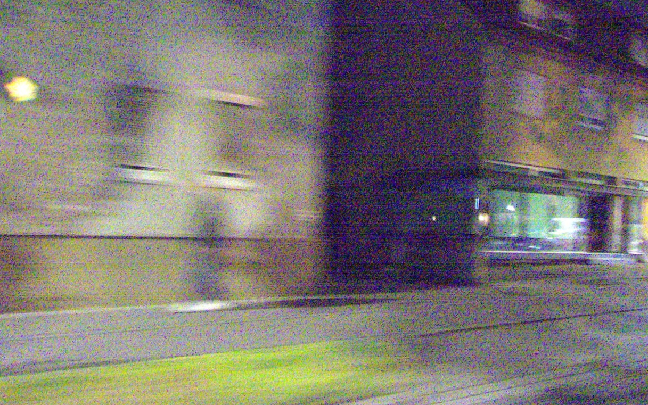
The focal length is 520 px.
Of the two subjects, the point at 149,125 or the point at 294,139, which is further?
the point at 294,139

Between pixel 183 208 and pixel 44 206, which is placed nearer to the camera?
pixel 44 206

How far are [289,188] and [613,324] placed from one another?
18.2 ft

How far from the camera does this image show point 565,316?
8.45m

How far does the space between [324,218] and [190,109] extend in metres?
15.4

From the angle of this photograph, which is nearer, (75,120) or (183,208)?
(75,120)

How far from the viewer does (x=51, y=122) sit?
7309 mm

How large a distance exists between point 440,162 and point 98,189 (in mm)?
13573

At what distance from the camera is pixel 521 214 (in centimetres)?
2108

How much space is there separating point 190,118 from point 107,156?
1459 mm

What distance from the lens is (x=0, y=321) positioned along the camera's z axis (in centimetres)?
641

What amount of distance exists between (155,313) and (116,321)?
25.0 inches

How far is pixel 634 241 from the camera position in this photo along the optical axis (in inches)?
921

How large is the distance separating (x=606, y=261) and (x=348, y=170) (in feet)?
33.9

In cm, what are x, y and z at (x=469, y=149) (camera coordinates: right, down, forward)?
(473, -164, 1756)

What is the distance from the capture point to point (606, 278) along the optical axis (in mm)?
13740

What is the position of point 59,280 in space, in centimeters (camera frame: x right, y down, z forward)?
(-379, 107, 726)

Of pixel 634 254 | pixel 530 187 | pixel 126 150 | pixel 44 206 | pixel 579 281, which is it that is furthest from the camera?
pixel 634 254

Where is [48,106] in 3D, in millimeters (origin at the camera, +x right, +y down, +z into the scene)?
(-3901, -1307, 7286)

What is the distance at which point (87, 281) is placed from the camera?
24.5 feet

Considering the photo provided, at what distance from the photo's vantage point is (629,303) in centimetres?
1001

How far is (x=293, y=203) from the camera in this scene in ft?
31.3

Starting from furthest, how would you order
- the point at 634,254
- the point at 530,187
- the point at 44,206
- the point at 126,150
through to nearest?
1. the point at 634,254
2. the point at 530,187
3. the point at 126,150
4. the point at 44,206
